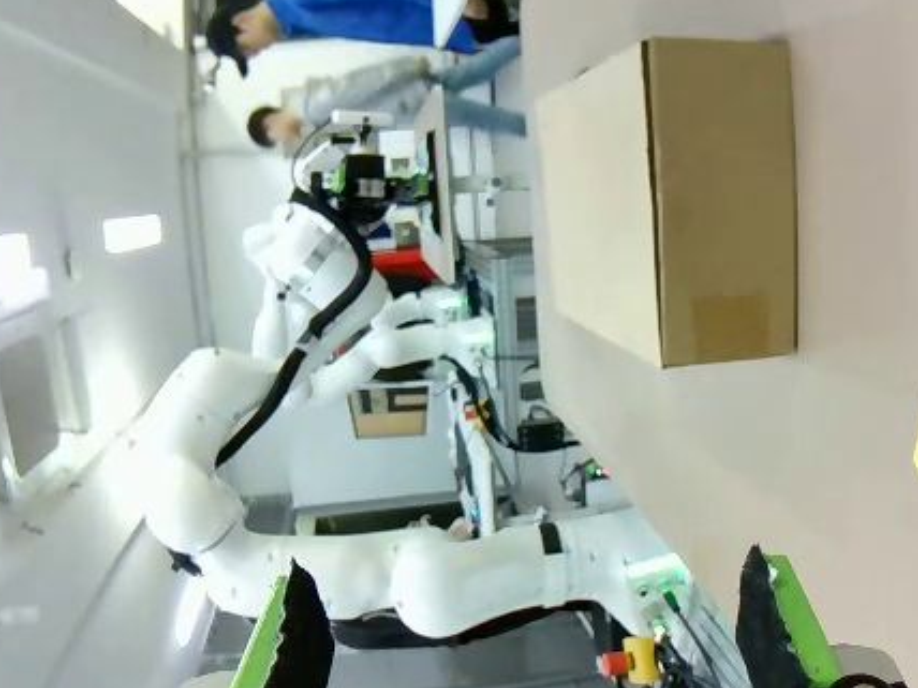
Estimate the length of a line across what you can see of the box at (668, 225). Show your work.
True size ≈ 18.4 cm
Edge pixels: (661, 39), (674, 364)
Size in the image = √((674 − 661)² + (364 − 39)²) = 325 px
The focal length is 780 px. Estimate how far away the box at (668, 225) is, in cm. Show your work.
Depth = focal length × true size / size in the image = 780 × 18.4 / 325 = 44.2 cm
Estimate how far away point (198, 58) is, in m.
5.686
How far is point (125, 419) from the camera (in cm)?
383.1
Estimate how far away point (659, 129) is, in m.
0.415
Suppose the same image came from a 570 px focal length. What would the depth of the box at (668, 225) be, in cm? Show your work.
Depth = focal length × true size / size in the image = 570 × 18.4 / 325 = 32.3 cm
